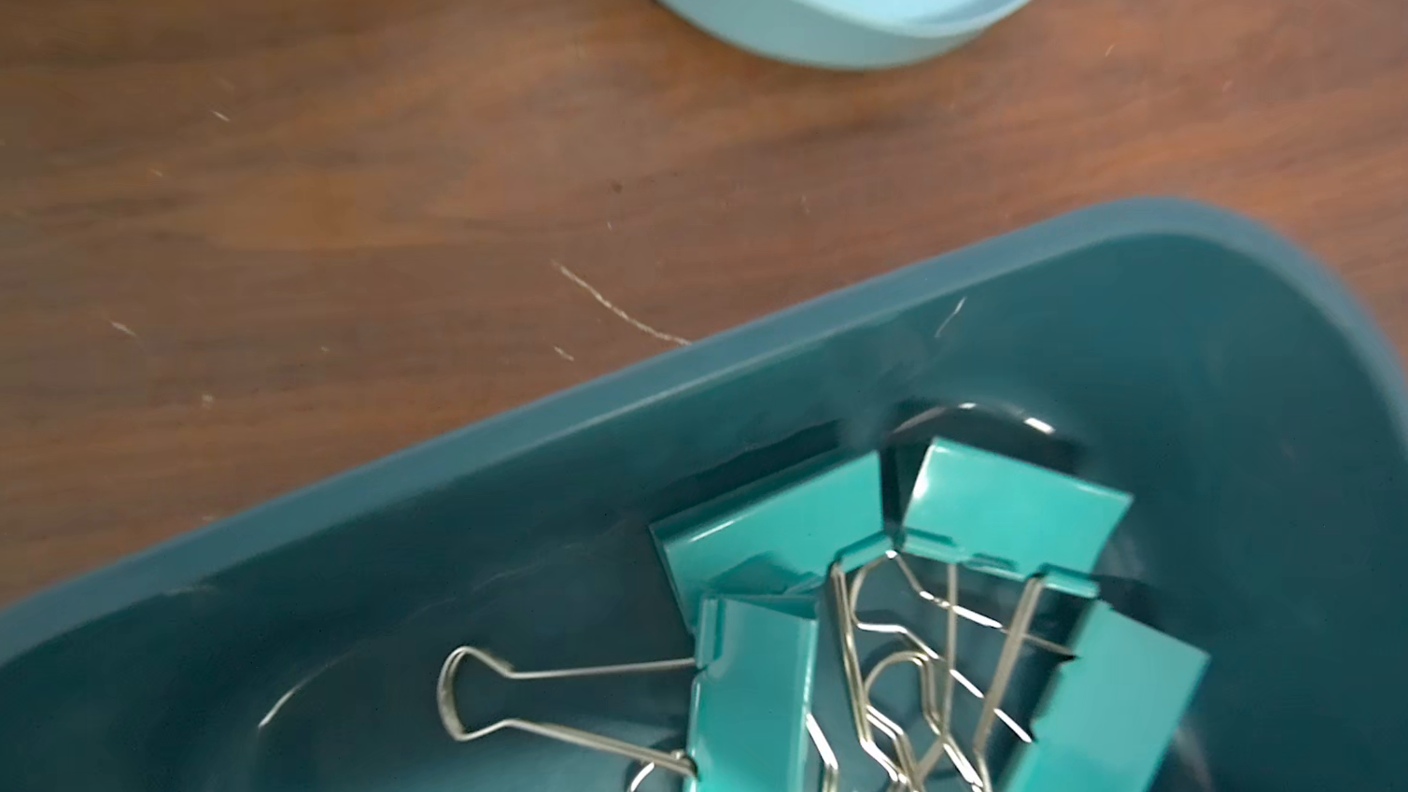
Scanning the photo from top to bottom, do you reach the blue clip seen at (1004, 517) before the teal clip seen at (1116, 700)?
Yes
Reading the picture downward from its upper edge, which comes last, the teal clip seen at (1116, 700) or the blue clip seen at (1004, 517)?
The teal clip
